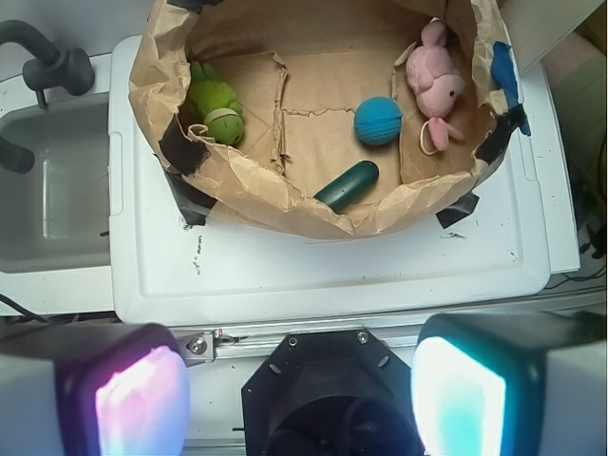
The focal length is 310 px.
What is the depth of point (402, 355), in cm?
27.4
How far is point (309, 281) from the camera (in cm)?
28.4
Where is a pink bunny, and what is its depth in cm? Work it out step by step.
Location: (433, 80)
Edge pixels: (424, 27), (448, 138)
Apparent size = sqrt((448 - 424)^2 + (138 - 27)^2) = 114 px
Actual size ≈ 9.8 cm
Distance = focal length * actual size / apparent size = 310 * 9.8 / 114 = 26.6 cm
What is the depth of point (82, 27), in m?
0.296
